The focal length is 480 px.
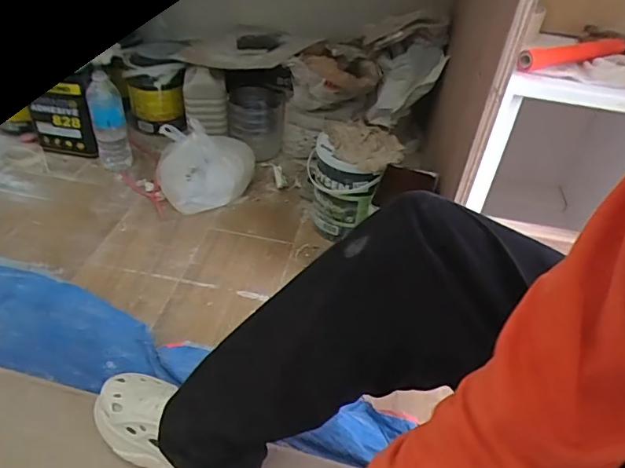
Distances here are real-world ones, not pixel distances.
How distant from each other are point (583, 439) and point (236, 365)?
1.293 feet

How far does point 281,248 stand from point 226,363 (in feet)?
1.766

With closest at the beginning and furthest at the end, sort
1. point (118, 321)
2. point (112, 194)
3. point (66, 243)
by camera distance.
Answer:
point (118, 321), point (66, 243), point (112, 194)

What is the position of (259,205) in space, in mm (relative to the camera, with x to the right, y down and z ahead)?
(-134, -72, 1218)

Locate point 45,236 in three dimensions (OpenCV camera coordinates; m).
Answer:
(-0.590, 0.006, 1.074)

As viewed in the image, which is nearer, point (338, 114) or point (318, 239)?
point (318, 239)

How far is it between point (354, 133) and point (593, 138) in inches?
25.29

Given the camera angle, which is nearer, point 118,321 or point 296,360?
point 296,360

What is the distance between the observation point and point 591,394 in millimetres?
273

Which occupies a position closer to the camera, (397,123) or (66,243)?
(66,243)

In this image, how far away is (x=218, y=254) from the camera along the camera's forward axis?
1.069 meters

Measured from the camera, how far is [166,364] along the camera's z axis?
83.1 centimetres

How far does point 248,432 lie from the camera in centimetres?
54.6

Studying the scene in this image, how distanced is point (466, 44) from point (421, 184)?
42.1 cm

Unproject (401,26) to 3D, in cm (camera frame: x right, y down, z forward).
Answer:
(20.6, -48.2, 112.3)

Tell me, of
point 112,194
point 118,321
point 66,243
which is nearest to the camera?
point 118,321

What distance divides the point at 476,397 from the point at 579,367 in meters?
0.060

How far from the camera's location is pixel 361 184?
101.4 centimetres

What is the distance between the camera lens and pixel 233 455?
590mm

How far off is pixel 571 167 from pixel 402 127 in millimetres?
447

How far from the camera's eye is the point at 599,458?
276 mm

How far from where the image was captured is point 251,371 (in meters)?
0.563

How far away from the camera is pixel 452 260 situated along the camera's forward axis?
0.486 metres
